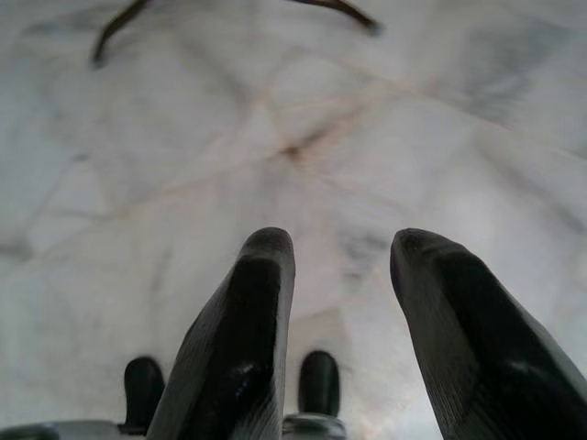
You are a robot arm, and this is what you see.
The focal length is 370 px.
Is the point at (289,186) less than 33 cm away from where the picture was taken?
No

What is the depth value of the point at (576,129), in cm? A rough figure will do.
~79 cm

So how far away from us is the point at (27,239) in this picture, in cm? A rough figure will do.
~82 cm

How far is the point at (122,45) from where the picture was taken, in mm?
~877 mm

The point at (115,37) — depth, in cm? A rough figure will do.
~88 cm

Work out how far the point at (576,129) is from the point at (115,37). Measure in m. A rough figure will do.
~1.07 m

